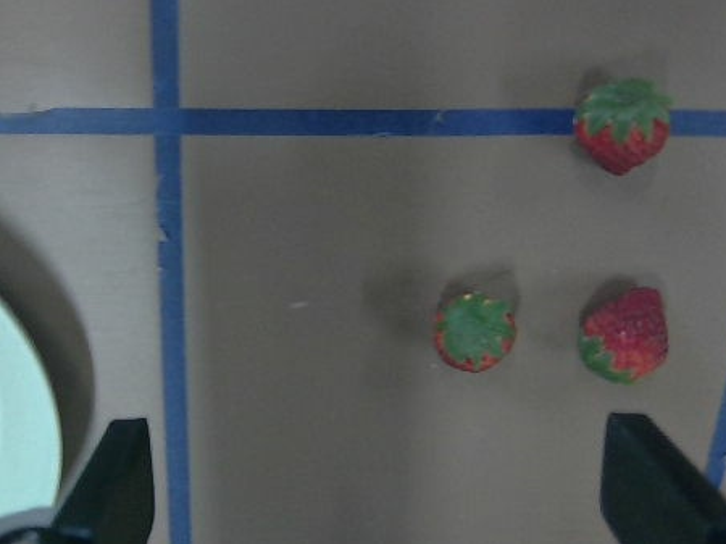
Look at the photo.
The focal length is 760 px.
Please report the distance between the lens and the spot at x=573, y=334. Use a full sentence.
The estimated depth of the spot at x=573, y=334 from the camera is 31.8 cm.
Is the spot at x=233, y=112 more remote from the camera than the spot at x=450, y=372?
No
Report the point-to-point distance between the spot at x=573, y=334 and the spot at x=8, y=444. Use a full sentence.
The segment joining the spot at x=573, y=334 and the spot at x=8, y=444 has a length of 23.4 cm.
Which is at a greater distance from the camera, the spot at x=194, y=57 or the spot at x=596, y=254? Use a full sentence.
Of the pair the spot at x=194, y=57 and the spot at x=596, y=254, the one farther out is the spot at x=596, y=254.
